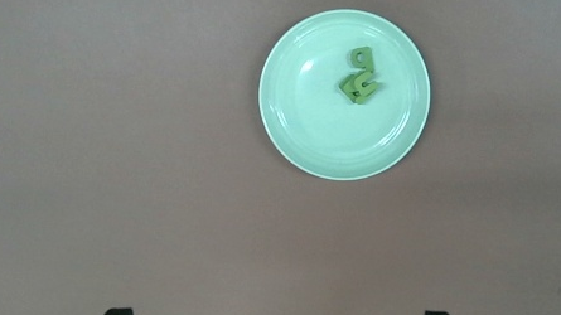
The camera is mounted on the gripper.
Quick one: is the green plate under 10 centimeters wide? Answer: No
